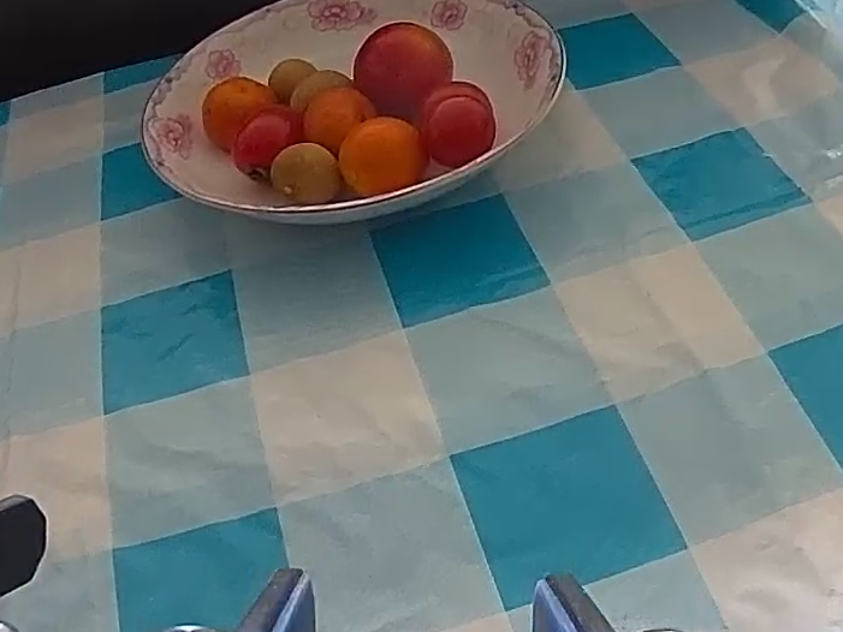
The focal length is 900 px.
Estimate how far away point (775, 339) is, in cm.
28.9
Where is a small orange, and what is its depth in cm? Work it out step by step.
Position in the image: (383, 155)
Edges: (341, 167), (423, 143)
Apparent size = sqrt((423 - 341)**2 + (167 - 143)**2) = 85 px
Physical size ~ 3.2 cm
Depth = focal length * physical size / apparent size = 900 * 3.2 / 85 = 33.9 cm
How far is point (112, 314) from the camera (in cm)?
34.1
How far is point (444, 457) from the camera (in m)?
0.28
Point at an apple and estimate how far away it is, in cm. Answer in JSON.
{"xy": [402, 63], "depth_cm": 35.2}
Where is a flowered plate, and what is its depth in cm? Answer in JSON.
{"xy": [503, 47], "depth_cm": 39.1}
